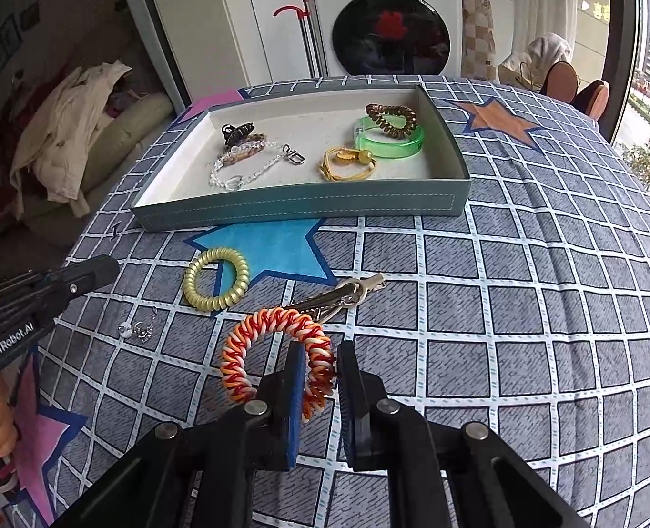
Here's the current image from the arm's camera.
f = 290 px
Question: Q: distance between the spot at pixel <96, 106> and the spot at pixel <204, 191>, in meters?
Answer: 1.040

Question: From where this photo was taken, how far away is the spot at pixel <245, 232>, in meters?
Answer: 0.228

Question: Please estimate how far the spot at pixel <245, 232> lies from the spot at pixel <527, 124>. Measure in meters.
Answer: 0.384

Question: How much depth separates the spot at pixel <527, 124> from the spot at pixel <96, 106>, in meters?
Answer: 0.449

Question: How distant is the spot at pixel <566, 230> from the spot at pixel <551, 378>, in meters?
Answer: 0.134

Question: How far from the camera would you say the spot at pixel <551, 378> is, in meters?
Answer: 0.125

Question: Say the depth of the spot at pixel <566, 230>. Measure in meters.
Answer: 0.186

